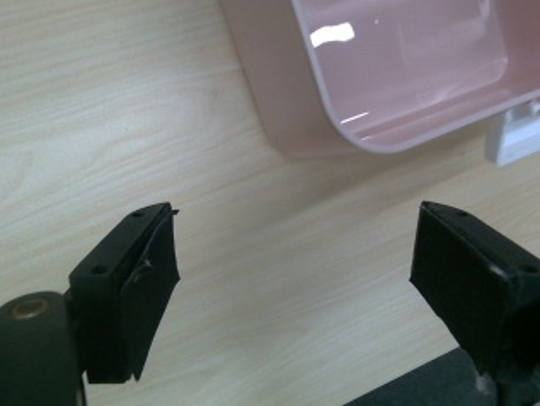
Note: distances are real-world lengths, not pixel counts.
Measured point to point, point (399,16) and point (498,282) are 26.0 centimeters apart.
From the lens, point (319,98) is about 13.7 centimeters away.
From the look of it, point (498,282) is 7.0 centimeters from the camera.
